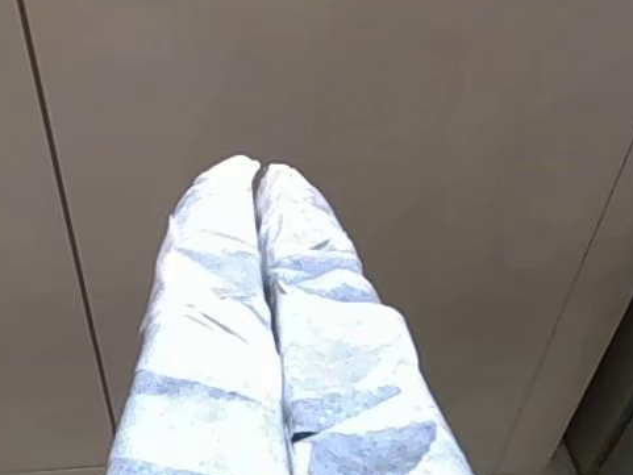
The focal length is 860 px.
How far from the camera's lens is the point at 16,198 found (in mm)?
682

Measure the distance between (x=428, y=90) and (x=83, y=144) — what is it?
26.5 centimetres

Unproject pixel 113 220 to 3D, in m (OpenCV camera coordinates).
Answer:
(-0.173, -0.015, 0.719)

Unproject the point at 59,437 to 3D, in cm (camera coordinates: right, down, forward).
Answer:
(-29.8, 23.1, 97.2)

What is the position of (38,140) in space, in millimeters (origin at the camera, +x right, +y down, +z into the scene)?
(-213, -76, 641)

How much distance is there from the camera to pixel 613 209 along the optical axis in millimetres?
816

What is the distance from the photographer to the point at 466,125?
0.707 metres

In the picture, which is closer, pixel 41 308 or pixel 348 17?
pixel 348 17

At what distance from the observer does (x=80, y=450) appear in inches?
39.37

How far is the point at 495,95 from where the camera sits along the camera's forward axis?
0.689 meters

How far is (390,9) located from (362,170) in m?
0.152

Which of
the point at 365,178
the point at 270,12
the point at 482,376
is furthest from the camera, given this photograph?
the point at 482,376

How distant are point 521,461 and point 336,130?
65.2cm

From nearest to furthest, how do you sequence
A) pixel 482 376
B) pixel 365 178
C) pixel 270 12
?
pixel 270 12
pixel 365 178
pixel 482 376

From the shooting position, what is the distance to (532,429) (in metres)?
1.105

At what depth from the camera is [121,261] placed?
2.499 feet

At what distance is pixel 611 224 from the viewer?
831mm

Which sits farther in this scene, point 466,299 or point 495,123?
point 466,299

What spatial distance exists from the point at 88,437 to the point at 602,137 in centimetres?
62.8

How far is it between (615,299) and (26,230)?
1.906ft

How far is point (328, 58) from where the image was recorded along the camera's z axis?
0.633 m

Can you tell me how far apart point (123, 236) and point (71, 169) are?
0.291 ft

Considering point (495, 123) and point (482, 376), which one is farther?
point (482, 376)
